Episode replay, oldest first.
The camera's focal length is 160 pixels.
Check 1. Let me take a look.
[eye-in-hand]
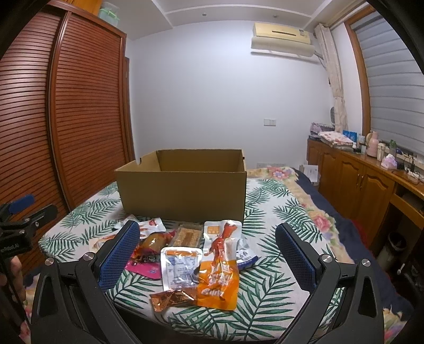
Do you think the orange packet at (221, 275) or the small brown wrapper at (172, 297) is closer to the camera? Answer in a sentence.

The small brown wrapper is nearer.

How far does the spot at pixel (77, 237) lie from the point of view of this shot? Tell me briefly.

Depth: 27.5 cm.

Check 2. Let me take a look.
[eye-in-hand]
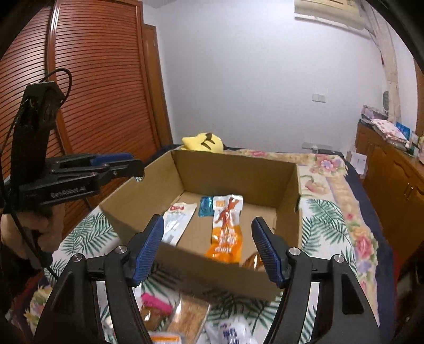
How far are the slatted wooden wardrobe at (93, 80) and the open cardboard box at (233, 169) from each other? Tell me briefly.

Somewhere around 88.9 cm.

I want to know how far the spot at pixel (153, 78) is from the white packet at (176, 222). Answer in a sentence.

The distance is about 194.3 cm.

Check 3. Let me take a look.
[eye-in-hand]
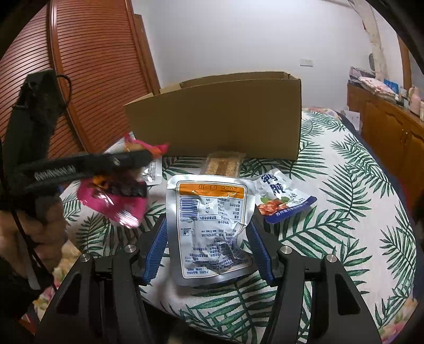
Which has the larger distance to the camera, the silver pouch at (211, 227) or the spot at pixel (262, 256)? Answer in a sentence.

It's the silver pouch at (211, 227).

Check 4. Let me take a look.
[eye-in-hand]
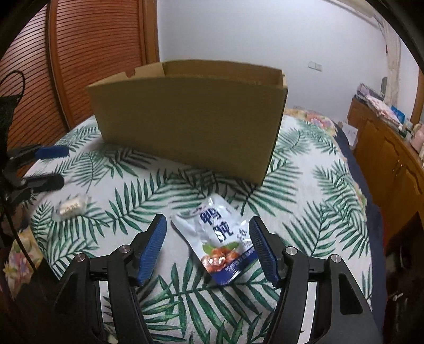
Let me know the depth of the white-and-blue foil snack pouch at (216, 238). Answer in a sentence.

It's roughly 13.3 cm from the lens.

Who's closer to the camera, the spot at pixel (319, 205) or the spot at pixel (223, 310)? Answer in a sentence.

The closer one is the spot at pixel (223, 310).

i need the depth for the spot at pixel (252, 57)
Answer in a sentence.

It's 144.5 cm away.

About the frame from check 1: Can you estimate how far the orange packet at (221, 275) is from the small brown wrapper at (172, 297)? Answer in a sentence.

They're about 7.4 cm apart.

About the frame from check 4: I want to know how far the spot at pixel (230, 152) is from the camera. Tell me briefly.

Depth: 18.1 cm.

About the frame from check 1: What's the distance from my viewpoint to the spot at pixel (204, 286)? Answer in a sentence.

It's roughly 19.1 cm from the lens.

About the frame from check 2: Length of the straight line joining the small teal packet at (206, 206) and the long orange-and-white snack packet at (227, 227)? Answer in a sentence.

I'd say 8.6 cm.

